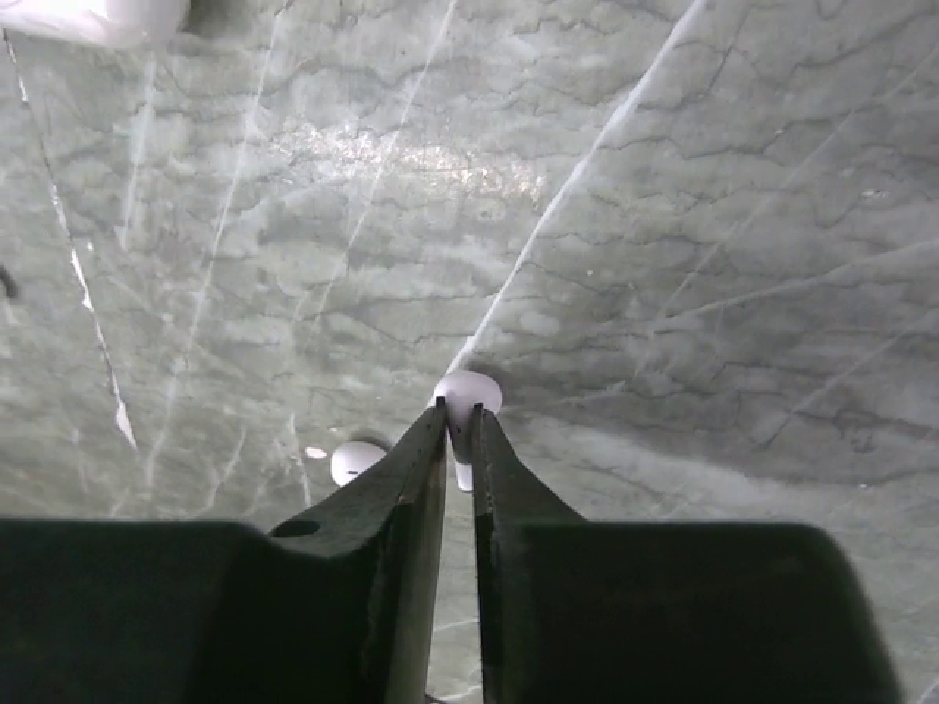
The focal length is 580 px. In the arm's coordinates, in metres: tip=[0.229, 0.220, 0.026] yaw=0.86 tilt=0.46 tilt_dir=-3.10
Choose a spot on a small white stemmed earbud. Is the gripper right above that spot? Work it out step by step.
Small white stemmed earbud: at (467, 393)
Going straight down, the gripper lands at: (473, 397)
Gap right in the image ≈ -0.001 m
Gap up in the image ≈ 0.000 m
Image right, in the arm's axes = (cos(yaw), sin(yaw)) = (cos(0.86), sin(0.86)) = (0.652, 0.758)
Image up, in the arm's axes = (-sin(yaw), cos(yaw)) = (-0.758, 0.652)
Move = gap right * image right + gap up * image up = -0.001 * (0.652, 0.758) + 0.000 * (-0.758, 0.652) = (-0.001, -0.001) m
Goal = tip + move = (0.229, 0.220) + (-0.001, -0.001) = (0.228, 0.219) m
Length of the move = sqrt((-0.001)^2 + (-0.001)^2) = 0.001 m
Lined up (within 0.02 m)? 0.001 < 0.02, so yes
